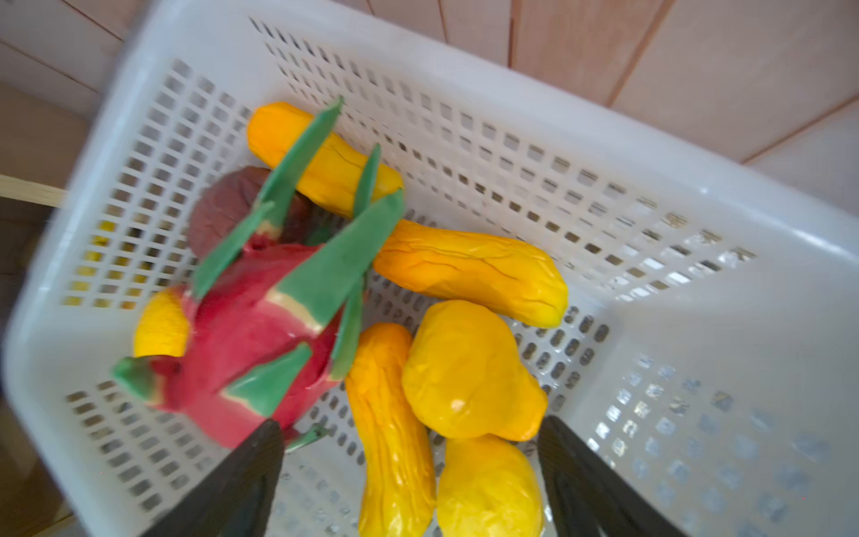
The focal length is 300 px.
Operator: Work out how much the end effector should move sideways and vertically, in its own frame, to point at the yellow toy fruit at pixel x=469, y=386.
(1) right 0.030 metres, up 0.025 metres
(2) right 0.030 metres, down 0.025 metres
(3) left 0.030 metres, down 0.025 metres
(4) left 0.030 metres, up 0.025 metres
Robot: 2
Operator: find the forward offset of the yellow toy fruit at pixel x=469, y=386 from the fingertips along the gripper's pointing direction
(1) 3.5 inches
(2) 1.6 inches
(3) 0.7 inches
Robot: 2
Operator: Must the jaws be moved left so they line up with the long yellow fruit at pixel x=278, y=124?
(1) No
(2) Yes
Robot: 2
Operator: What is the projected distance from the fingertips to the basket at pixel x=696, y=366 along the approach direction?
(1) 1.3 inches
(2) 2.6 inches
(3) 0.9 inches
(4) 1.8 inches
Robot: 1
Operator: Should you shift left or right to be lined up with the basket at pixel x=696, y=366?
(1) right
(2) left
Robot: 1
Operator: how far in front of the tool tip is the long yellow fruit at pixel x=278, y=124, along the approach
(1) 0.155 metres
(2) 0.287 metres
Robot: 1
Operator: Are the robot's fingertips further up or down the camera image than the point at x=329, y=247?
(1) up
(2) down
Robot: 2
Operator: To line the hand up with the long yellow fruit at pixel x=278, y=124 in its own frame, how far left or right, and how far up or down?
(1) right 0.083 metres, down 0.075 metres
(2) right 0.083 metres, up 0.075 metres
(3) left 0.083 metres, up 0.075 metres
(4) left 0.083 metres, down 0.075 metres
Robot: 3
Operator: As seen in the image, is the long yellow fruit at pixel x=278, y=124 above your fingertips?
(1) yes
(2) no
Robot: 1
